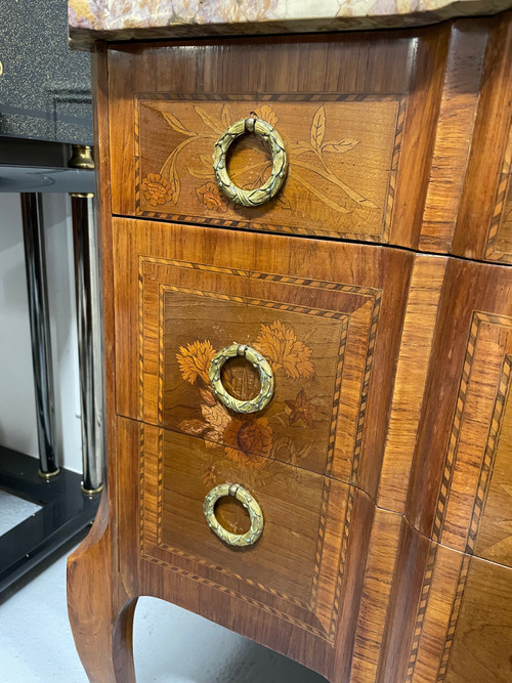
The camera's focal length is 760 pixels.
### Measure the metal column leg at (88, 335) for me, longest side. Answer in a sentence.
I'd say 360 mm.

### Is the metal column leg at (88, 335) more than 10 mm wide, edge to edge? (Y/N)
Y

### At what distance from the camera does the metal column leg at (88, 335) appear? Answer in a sentence.
I'd estimate 794 mm.

